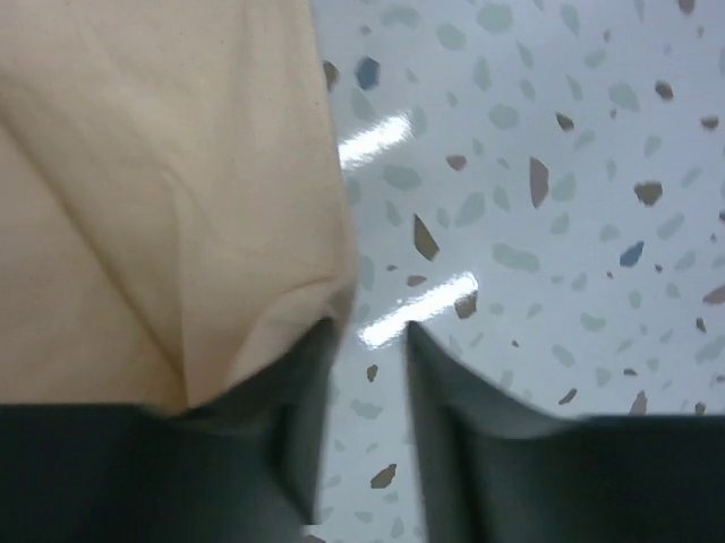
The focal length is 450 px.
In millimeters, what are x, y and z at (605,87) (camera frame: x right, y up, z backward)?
(133, 109, -251)

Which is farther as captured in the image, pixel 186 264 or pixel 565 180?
pixel 565 180

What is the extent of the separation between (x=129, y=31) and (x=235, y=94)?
4.9 centimetres

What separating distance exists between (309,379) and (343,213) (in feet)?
0.469

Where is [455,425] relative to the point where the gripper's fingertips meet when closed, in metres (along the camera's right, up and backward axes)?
(0.014, -0.004, 0.083)

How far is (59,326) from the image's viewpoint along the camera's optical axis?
8.01 inches

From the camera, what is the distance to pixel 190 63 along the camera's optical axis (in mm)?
196

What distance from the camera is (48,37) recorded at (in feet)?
0.609

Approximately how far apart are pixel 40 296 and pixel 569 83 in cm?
29.0

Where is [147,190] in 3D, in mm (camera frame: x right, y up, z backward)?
(-102, 40, -202)

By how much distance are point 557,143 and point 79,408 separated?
0.267m

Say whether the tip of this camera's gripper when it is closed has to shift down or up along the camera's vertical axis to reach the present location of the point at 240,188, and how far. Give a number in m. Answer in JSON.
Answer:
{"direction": "up", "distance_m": 0.060}

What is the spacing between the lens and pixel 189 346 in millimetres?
217

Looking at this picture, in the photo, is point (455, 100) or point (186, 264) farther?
point (455, 100)

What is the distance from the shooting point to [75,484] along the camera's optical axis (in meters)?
0.030

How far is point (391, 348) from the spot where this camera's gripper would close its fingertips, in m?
0.106

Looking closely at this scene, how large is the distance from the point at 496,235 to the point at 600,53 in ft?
0.386

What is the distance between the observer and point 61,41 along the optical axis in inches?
7.29

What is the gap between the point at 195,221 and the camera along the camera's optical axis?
20.8cm

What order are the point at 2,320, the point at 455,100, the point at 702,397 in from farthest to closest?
the point at 702,397 > the point at 455,100 > the point at 2,320

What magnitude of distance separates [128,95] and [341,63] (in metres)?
0.100

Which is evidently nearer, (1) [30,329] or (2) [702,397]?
(1) [30,329]

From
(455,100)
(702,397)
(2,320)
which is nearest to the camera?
(2,320)

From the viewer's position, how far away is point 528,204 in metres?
0.254

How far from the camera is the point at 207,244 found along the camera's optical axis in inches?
8.27

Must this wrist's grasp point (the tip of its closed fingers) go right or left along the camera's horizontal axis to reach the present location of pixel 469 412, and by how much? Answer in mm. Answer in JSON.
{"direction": "right", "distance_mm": 18}

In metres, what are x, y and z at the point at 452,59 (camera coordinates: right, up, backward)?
(0.043, 0.116, -0.233)
